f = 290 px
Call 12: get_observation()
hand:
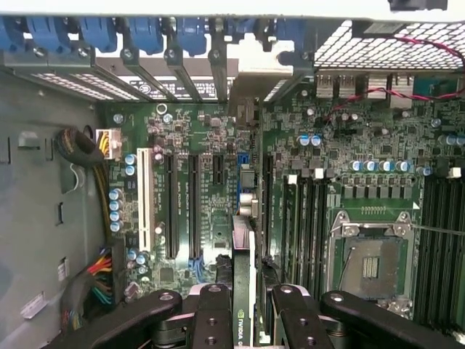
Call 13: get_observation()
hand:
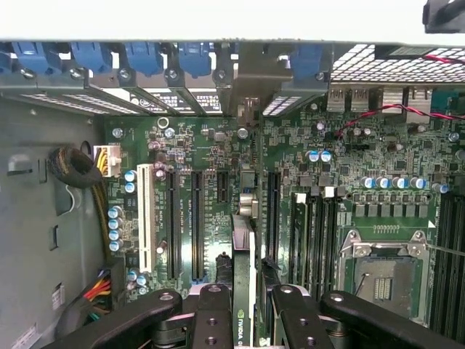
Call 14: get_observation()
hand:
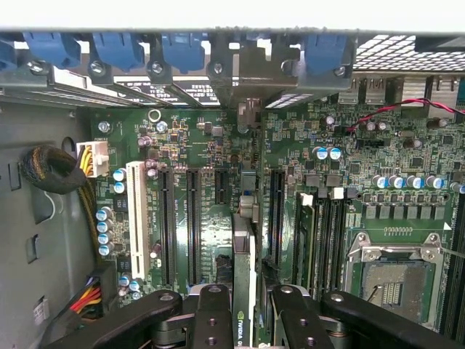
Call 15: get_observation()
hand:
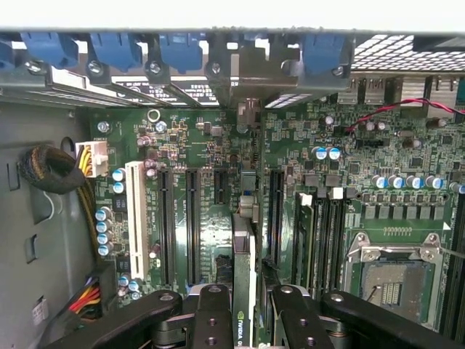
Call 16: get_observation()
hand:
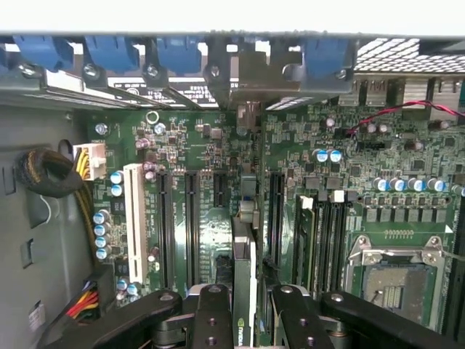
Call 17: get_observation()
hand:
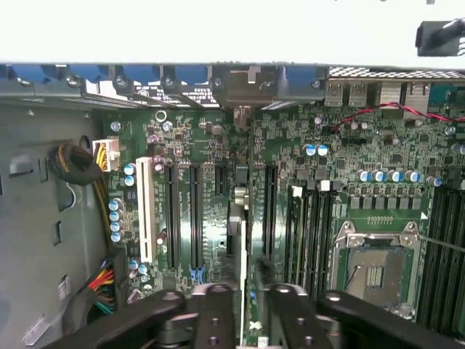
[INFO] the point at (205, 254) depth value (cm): 24.8
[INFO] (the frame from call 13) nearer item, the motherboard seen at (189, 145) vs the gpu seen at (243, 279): gpu
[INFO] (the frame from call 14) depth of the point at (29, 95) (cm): 12.3
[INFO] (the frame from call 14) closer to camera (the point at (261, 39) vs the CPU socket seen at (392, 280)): point at (261, 39)
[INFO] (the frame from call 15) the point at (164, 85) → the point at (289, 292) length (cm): 8.7
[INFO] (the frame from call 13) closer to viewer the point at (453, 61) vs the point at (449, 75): point at (453, 61)
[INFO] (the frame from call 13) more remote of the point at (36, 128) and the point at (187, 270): point at (187, 270)
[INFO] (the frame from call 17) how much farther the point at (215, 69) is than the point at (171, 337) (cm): 2.5
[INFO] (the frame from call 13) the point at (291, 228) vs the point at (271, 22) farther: point at (291, 228)
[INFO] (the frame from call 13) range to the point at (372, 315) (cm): 8.8
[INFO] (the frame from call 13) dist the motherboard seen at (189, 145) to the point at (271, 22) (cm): 16.1
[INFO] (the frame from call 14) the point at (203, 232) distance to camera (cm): 21.8
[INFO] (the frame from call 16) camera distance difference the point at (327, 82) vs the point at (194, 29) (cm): 4.1
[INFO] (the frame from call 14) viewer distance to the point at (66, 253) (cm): 19.1
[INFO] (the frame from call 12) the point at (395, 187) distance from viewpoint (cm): 24.2
